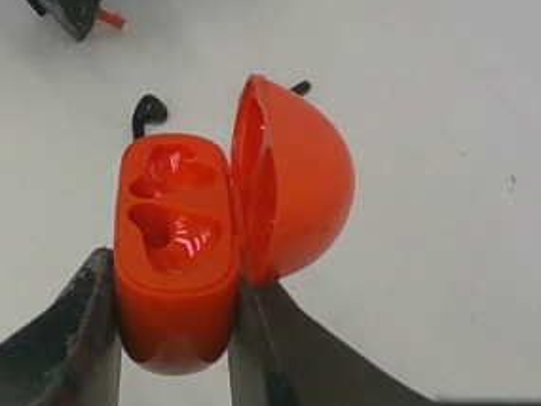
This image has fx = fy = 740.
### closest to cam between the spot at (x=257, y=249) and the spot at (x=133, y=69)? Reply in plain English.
That's the spot at (x=257, y=249).

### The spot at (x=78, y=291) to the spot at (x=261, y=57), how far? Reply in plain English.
Approximately 31.8 cm.

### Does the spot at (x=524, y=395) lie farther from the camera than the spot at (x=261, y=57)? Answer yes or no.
No.

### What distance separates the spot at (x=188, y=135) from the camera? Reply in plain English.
Maybe 13.7 cm.

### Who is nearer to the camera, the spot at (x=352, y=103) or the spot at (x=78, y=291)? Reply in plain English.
The closer one is the spot at (x=78, y=291).

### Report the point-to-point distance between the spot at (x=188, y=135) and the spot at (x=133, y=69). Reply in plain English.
It's about 27.4 cm.

